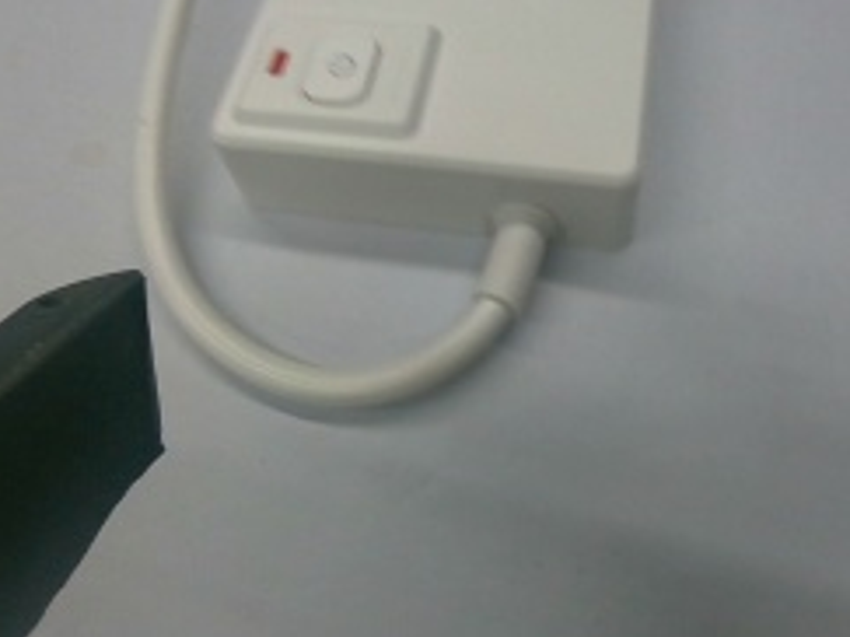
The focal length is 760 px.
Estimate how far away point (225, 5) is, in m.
0.214
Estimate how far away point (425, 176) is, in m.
0.151
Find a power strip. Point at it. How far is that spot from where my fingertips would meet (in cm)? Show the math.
Where the fingertips would meet: at (510, 292), depth ≈ 11.2 cm
Power strip: at (480, 22), depth ≈ 16.8 cm
Forward = object depth - fingertip depth = 16.8 - 11.2 = 5.6 cm
Right of the fingertips ≈ -0.2 cm
Down from the fingertips ≈ -5.6 cm
Distance = √(forward² + right² + down²) = √(5.6² + (-0.2)² + (-5.6)²) = 7.9 cm
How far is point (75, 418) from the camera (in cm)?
7.3
